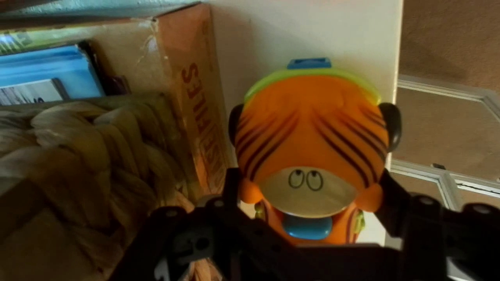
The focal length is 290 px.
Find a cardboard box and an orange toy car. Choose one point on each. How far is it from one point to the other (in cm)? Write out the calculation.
Cardboard box: at (155, 49), depth ~ 14.1 cm
Orange toy car: at (315, 133), depth ~ 13.1 cm
Gap across the image ~ 8.7 cm
Depth gap = 14.1 - 13.1 = 1.0 cm
Total distance = sqrt(gap across the image**2 + depth gap**2) = sqrt(8.7**2 + 1.0**2) = 8.8 cm
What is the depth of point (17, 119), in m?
0.128
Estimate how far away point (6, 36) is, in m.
0.158
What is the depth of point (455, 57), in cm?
107.9
